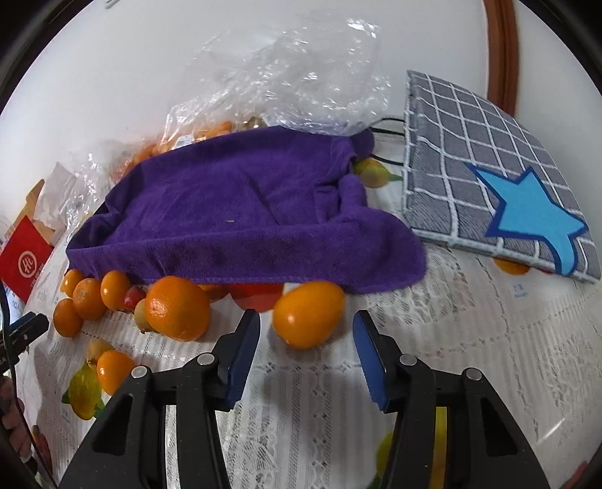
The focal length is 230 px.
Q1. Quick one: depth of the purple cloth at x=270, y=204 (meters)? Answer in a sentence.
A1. Along the camera's viewing axis, the purple cloth at x=270, y=204 is 0.203 m out.

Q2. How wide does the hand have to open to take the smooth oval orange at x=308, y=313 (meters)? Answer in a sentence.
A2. A gripper closing on the smooth oval orange at x=308, y=313 needs an opening of about 0.040 m.

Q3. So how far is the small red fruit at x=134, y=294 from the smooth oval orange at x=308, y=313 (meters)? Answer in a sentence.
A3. In the real scene, the small red fruit at x=134, y=294 and the smooth oval orange at x=308, y=313 are separated by 0.134 m, point to point.

